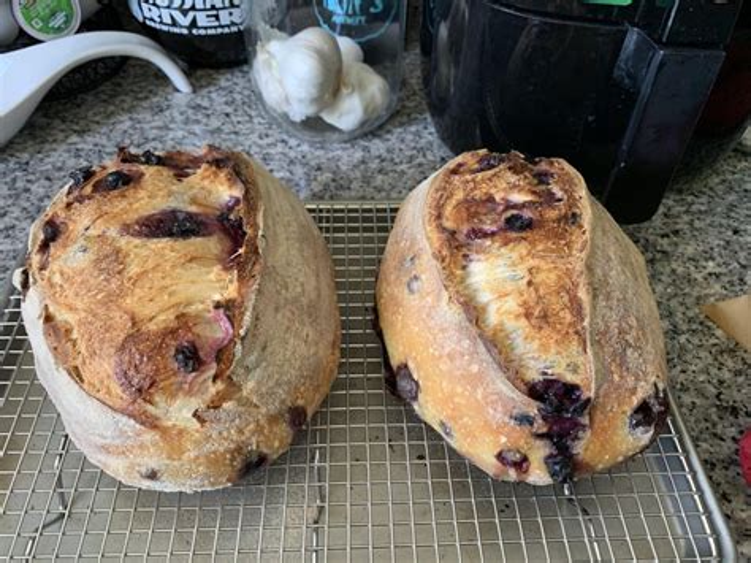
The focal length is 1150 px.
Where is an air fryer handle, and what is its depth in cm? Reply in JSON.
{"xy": [656, 119], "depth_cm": 73.3}
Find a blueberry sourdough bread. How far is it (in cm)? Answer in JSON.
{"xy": [181, 316], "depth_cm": 63.4}
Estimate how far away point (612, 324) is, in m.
0.644
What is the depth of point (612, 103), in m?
0.740
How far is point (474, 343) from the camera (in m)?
0.634
